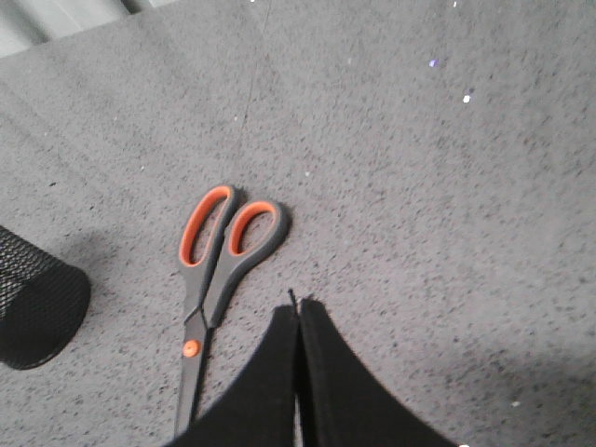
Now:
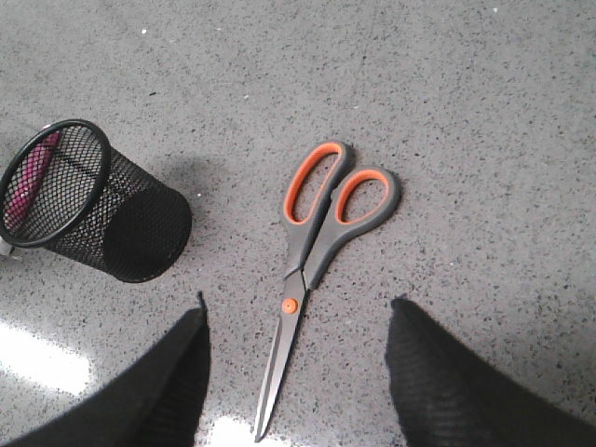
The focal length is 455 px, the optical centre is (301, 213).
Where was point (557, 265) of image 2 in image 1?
[434, 249]
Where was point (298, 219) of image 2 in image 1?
[195, 262]
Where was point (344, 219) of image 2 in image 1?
[239, 252]
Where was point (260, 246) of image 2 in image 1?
[160, 299]
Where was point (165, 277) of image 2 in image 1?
[63, 354]
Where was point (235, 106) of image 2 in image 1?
[132, 178]
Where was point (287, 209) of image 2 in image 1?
[183, 256]
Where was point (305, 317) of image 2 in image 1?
[210, 357]
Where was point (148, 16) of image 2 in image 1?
[50, 121]
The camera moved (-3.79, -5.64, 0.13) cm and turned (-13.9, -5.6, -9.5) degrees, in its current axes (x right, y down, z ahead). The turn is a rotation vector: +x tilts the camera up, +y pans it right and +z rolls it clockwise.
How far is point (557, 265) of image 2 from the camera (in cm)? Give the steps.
Match in image 1: (434, 249)
Lens distortion: small
With the camera's turn undone = (434, 249) rotated by (13.9, 5.6, 9.5) degrees = (486, 164)
Shift in y = 164 - 265 = -101 px
Pixels from centre = 164 - 213 = -49 px
Depth = (focal length * move down - pixels from centre * move ahead) / shift = (455 * (-5.64) - (-49) * 0.13) / (-101) = (-2566.2 - (-6.37)) / (-101) = -2559.83 / (-101) = 25.3 cm
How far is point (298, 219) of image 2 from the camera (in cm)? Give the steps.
Match in image 1: (195, 262)
Lens distortion: small
With the camera's turn undone = (195, 262) rotated by (13.9, 5.6, 9.5) degrees = (243, 137)
Shift in y = 137 - 219 = -82 px
Pixels from centre = 137 - 213 = -76 px
Depth = (focal length * move down - pixels from centre * move ahead) / shift = (455 * (-5.64) - (-76) * 0.13) / (-82) = (-2566.2 - (-9.88)) / (-82) = -2556.32 / (-82) = 31.2 cm
